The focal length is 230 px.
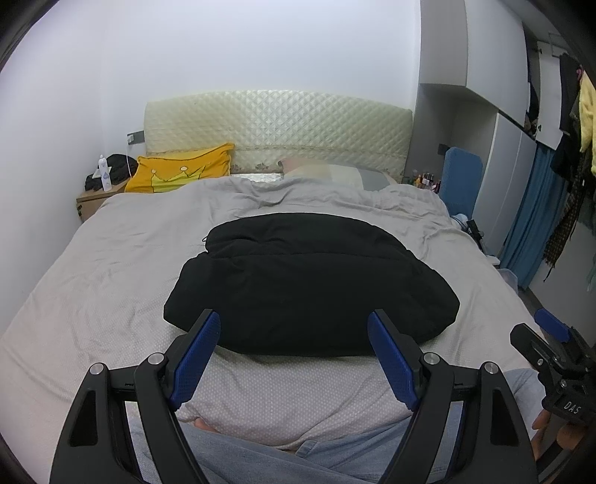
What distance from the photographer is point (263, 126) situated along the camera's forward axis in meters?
1.199

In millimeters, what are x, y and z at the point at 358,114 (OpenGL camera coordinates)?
(399, 823, -1179)

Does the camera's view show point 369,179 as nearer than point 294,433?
No

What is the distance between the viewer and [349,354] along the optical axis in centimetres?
35.6

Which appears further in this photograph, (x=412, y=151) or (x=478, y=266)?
(x=412, y=151)

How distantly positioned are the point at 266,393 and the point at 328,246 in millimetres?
285

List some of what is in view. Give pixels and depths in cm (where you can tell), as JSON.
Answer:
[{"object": "grey bed", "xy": [93, 298]}, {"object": "yellow crown pillow", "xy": [183, 173], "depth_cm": 108.6}, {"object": "nightstand", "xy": [97, 199]}, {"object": "black padded jacket", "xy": [309, 283], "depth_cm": 35.9}, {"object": "quilted headboard", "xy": [276, 138], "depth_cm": 124.5}]

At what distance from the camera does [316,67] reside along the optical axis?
107.3 centimetres

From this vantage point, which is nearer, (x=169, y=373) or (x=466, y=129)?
(x=169, y=373)

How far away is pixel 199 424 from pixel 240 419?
7.0cm

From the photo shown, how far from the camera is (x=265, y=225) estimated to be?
1.570 feet

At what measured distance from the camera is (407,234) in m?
0.779

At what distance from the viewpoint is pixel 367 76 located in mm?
1108

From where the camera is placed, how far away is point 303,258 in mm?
389

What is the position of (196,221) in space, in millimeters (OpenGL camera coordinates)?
(-331, 99, -733)

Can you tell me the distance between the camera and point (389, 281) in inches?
15.06

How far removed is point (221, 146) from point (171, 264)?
2.863 feet

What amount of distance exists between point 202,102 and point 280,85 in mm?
477
